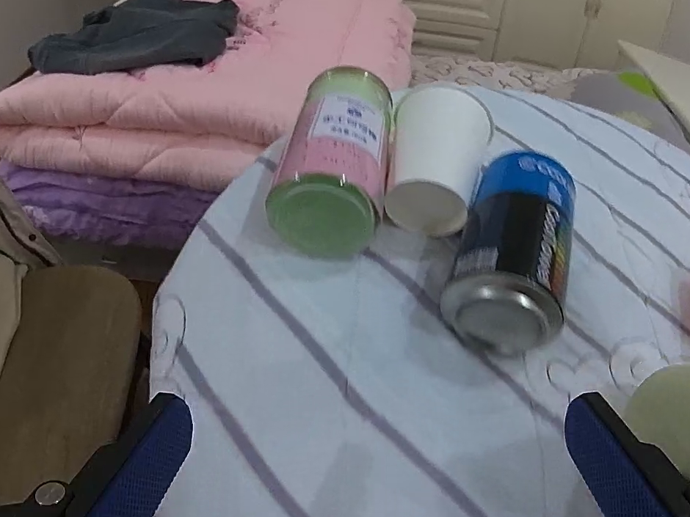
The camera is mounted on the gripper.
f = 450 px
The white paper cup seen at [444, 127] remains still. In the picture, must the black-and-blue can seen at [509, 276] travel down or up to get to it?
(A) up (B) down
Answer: A
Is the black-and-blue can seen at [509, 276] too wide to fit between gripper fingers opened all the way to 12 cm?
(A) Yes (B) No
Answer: B
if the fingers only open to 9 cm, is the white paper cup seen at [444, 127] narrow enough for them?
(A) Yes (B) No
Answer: A
